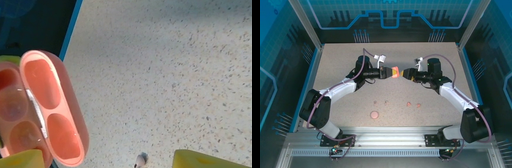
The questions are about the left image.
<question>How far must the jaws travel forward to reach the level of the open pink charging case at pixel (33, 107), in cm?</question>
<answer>3 centimeters along the approach axis.</answer>
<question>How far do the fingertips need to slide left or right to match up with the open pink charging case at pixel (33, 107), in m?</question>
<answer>Roughly 0.04 meters left.</answer>
